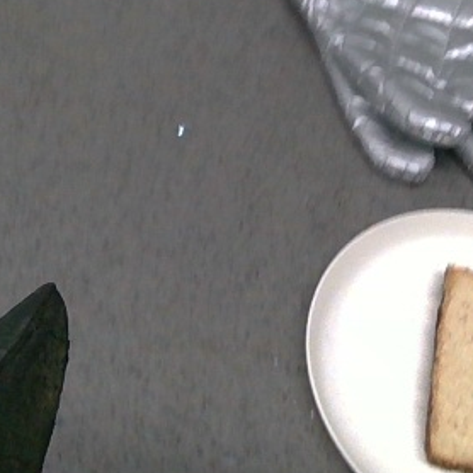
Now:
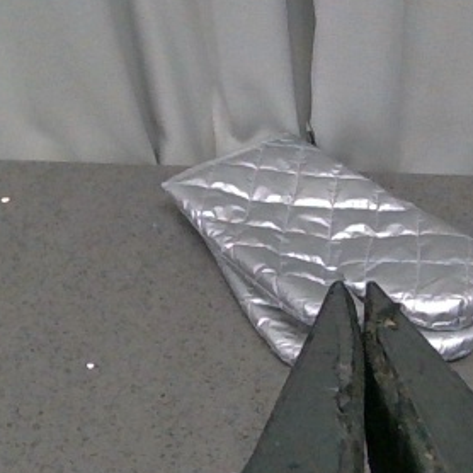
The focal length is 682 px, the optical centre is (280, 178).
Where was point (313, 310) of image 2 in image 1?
[418, 120]
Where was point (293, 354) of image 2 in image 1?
[385, 159]
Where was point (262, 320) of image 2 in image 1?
[360, 120]
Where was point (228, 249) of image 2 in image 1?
[338, 42]
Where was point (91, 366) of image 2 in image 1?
[181, 130]
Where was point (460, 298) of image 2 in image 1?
out of view
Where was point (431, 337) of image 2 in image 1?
out of view
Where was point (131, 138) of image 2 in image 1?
out of view
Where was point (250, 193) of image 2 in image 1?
out of view
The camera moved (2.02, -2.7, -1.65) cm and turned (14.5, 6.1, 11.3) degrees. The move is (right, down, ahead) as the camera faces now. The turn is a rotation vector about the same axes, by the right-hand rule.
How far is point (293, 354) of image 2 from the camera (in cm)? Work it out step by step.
Match in image 1: (385, 159)
Lens distortion: small
Corrected for the turn = (385, 159) rotated by (-14.5, -6.1, -11.3) degrees = (325, 319)
Parallax in y = 319 - 354 = -35 px
Pixels from centre = 319 - 178 = 141 px
Depth = (focal length × move down - pixels from centre × move ahead) / parallax = (682 × (-2.7) - 141 × (-1.65)) / (-35) = (-1841.4 - (-232.65)) / (-35) = -1608.75 / (-35) = 46.0 cm
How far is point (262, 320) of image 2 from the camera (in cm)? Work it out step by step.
Match in image 1: (360, 120)
Lens distortion: small
Corrected for the turn = (360, 120) rotated by (-14.5, -6.1, -11.3) degrees = (292, 285)
Parallax in y = 285 - 320 = -35 px
Pixels from centre = 285 - 178 = 107 px
Depth = (focal length × move down - pixels from centre × move ahead) / parallax = (682 × (-2.7) - 107 × (-1.65)) / (-35) = (-1841.4 - (-176.55)) / (-35) = -1664.85 / (-35) = 47.6 cm
